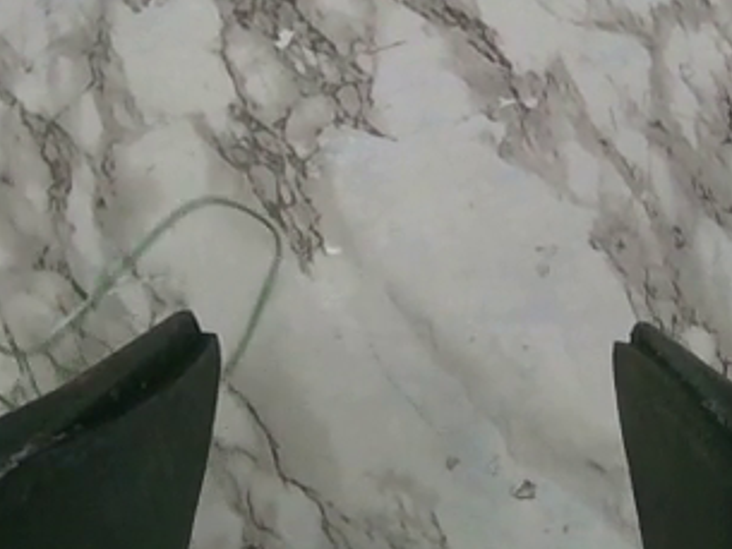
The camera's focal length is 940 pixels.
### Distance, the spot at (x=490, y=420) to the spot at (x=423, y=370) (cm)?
around 2.8 cm

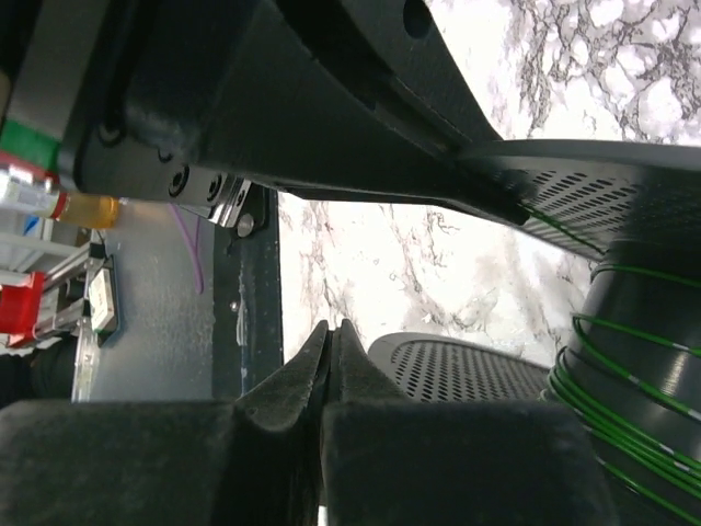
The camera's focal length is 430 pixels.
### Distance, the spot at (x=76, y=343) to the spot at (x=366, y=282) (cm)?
around 82.4 cm

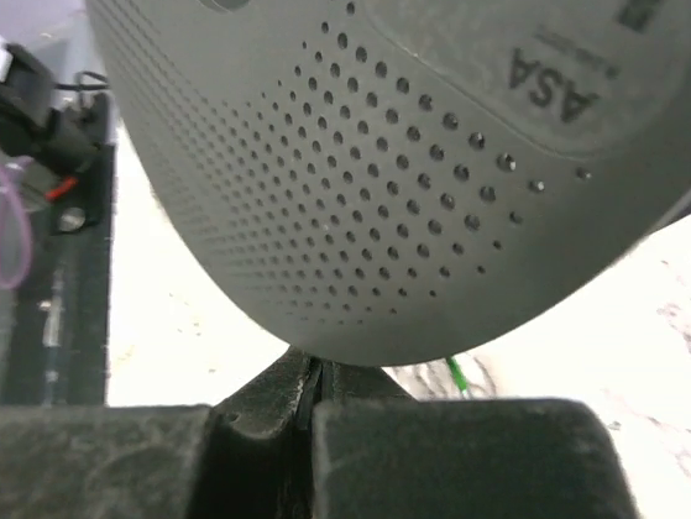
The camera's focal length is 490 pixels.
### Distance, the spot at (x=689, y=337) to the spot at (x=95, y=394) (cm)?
around 50.6 cm

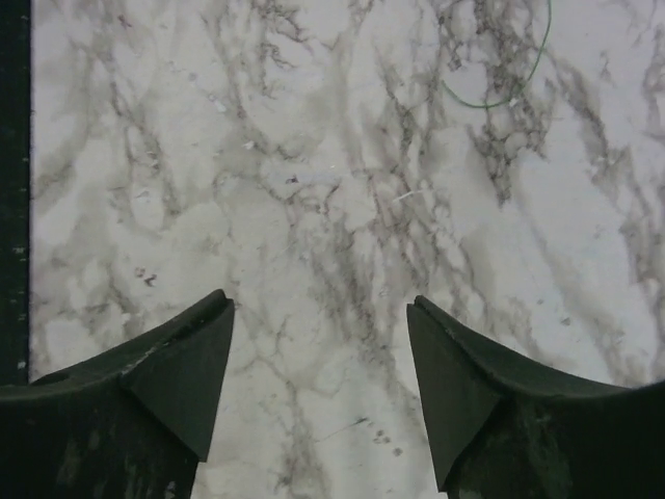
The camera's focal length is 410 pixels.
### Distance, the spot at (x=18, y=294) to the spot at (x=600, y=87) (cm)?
around 50.6 cm

